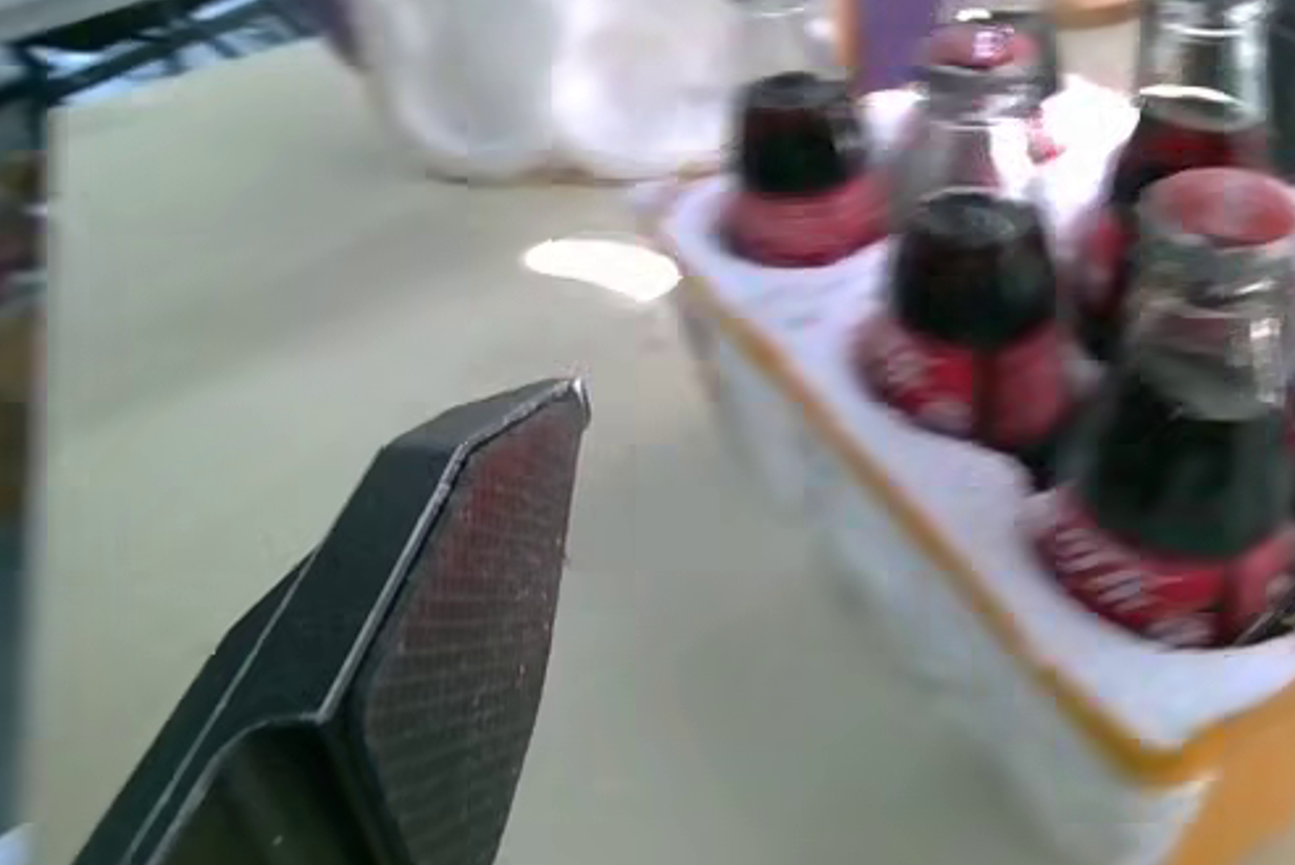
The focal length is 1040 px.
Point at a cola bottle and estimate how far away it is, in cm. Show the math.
Location: (970, 135)
Edge pixels: (959, 24), (963, 185)
Size in pixels = sqrt((963 - 959)^2 + (185 - 24)^2) = 161 px
True size: about 3.8 cm
Depth = focal length * true size / size in pixels = 1040 * 3.8 / 161 = 24.5 cm
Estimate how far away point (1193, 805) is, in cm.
21.4
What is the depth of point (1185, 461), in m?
0.197
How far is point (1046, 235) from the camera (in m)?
0.256
